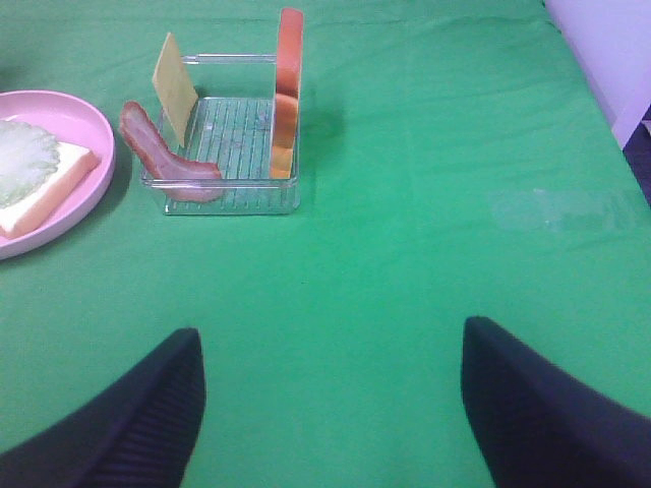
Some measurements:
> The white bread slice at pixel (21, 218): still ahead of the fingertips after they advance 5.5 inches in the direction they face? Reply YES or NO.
YES
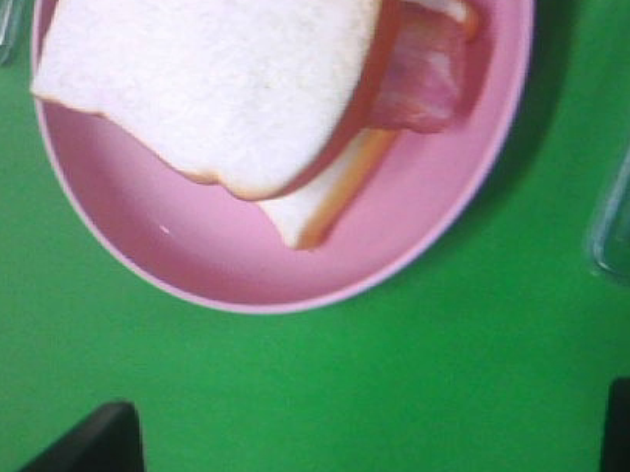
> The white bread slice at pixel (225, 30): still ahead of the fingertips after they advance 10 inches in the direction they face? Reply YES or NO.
NO
